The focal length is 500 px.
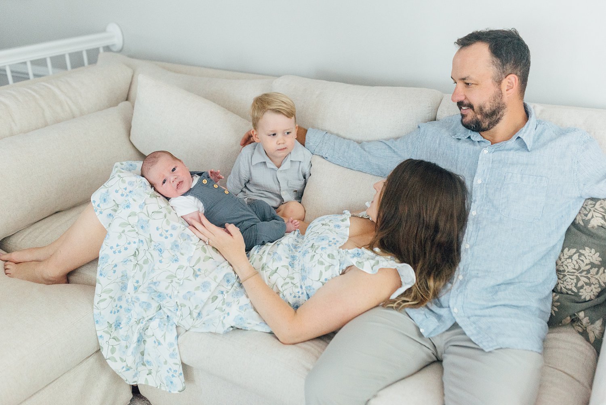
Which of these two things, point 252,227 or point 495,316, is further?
point 252,227

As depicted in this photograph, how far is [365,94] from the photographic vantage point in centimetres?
205

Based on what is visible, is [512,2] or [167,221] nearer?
[167,221]

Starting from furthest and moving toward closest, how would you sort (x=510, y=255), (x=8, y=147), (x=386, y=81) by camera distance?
(x=386, y=81) → (x=8, y=147) → (x=510, y=255)

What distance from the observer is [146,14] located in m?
3.05

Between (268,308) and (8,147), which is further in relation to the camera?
(8,147)

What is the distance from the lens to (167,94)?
225cm

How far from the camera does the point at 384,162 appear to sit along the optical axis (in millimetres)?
1897

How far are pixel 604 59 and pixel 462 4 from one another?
578 mm

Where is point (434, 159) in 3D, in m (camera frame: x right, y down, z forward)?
(0.47, -0.15, 1.79)

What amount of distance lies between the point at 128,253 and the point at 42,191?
2.09ft

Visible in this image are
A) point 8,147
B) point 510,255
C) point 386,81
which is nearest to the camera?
point 510,255

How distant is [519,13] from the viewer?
1.96 metres

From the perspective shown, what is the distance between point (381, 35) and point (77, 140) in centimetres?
142

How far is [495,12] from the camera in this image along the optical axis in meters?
2.00

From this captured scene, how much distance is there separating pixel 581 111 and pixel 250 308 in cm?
132

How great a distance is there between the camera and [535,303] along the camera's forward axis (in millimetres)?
1491

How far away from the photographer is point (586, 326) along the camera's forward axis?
153 centimetres

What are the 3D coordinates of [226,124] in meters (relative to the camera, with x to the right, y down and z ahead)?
(-0.34, -0.34, 2.20)

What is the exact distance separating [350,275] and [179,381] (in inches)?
25.1

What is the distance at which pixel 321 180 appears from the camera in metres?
2.00

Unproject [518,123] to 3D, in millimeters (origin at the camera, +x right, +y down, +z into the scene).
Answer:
(716, -264, 1672)

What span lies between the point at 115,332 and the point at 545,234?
54.5 inches
